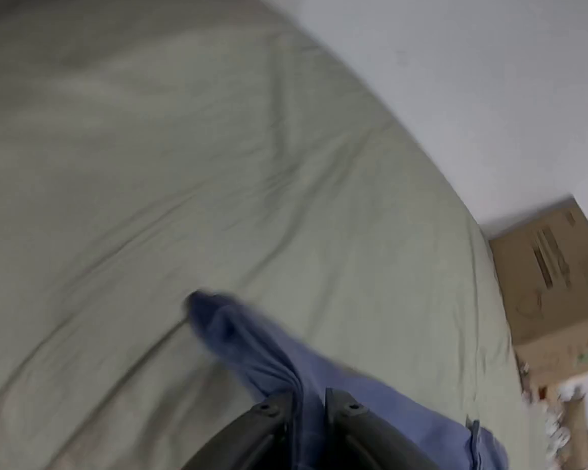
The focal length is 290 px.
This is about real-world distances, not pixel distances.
Q: How far is the spot at pixel (x=186, y=178) located from the spot at pixel (x=128, y=72)? Reply in plain English.
A: 17.7cm or so.
Q: How far is the spot at pixel (x=330, y=265) located from the spot at pixel (x=349, y=308)? Reply in plain English.
A: 5.5cm or so.
Q: How far is the spot at pixel (x=381, y=248) located from the spot at pixel (x=252, y=300)? Reply in plain English.
A: 25.7cm or so.
Q: Depth check: which is nearer the camera, the spot at pixel (x=330, y=265) or the spot at pixel (x=162, y=175)? Reply in plain English.
A: The spot at pixel (x=162, y=175) is closer to the camera.
